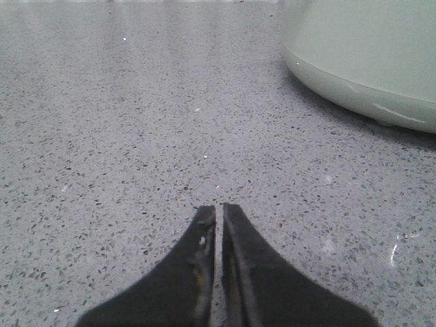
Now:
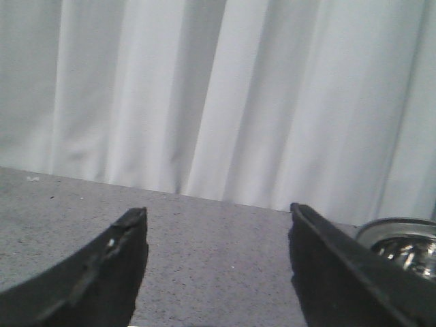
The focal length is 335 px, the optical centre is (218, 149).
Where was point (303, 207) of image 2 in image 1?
on the gripper
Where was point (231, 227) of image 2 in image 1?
[178, 14]
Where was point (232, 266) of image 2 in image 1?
[182, 37]
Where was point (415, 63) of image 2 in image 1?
out of view
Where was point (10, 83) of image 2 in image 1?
out of view
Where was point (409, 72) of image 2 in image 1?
out of view
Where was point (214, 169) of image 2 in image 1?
out of view
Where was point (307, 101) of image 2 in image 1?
out of view
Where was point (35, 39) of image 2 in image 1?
out of view
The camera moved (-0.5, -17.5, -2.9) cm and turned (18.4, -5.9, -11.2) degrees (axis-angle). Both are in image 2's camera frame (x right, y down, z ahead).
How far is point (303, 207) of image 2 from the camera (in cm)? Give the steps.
In image 1: it moves with the camera, so can't triangulate
Depth by eye: about 11.7 cm
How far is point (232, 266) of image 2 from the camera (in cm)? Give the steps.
In image 1: (182, 37)
Lens distortion: small
With the camera's turn undone = (182, 37) rotated by (-18.4, 5.9, 11.2) degrees = (229, 147)
Parallax in y = 147 - 266 = -119 px
Pixels from centre = 147 - 149 = -2 px
Depth = (focal length * move down - pixels from centre * move ahead) / parallax = (335 * (-17.5) - (-2) * (-2.9)) / (-119) = (-5862.5 - 5.8) / (-119) = -5868.3 / (-119) = 49.3 cm
